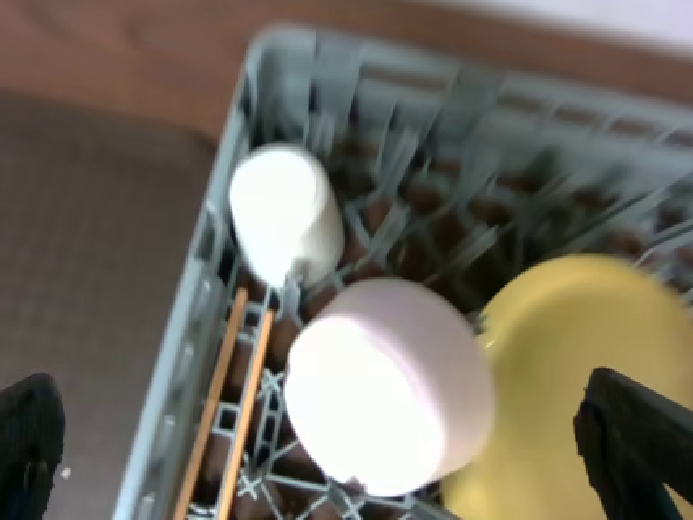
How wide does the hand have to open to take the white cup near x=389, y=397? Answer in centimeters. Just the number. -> 11.0
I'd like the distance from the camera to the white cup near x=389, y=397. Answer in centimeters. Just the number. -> 25.8
